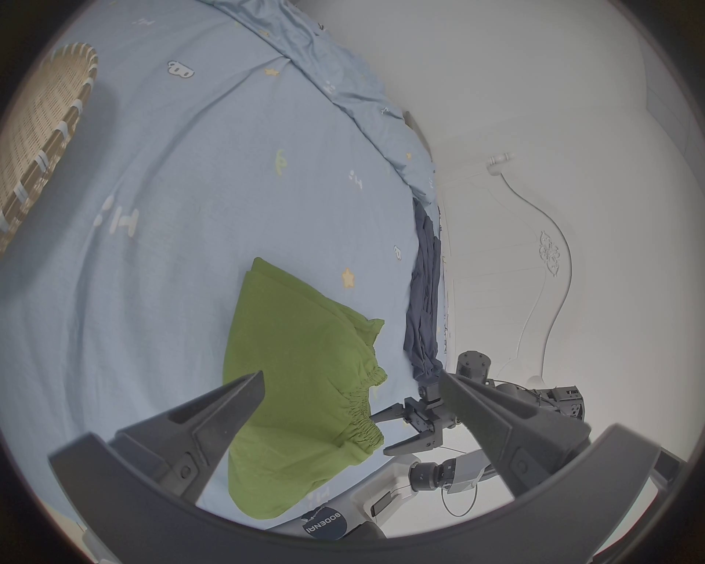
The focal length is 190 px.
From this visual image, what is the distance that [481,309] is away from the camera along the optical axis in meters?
0.796

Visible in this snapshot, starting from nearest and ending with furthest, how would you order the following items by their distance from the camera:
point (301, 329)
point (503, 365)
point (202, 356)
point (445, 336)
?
point (202, 356), point (301, 329), point (503, 365), point (445, 336)

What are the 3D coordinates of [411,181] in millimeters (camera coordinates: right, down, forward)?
(233, -398, 677)

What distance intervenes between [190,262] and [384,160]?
0.631 meters

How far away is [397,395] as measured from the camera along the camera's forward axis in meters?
0.439

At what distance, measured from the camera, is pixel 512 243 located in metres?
0.769

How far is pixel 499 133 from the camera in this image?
3.159 feet

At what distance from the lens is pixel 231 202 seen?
0.642 feet

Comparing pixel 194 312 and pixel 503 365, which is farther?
pixel 503 365

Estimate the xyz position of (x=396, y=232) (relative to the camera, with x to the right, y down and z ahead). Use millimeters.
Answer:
(127, -144, 536)

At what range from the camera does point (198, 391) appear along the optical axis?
0.467 ft

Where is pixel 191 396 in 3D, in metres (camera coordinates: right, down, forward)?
(-0.161, 0.113, 0.136)

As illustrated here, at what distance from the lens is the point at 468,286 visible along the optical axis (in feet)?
2.847

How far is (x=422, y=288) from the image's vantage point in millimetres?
616

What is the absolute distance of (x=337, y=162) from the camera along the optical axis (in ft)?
1.200

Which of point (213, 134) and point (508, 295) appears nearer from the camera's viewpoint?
point (213, 134)

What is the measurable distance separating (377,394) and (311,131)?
1.848 ft

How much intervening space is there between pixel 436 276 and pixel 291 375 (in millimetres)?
714

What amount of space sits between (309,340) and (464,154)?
1638 mm

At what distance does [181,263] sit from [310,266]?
0.559 feet

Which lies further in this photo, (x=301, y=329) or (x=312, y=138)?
(x=312, y=138)

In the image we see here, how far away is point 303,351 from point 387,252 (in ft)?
1.133

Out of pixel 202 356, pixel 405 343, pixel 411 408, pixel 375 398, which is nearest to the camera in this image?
pixel 202 356
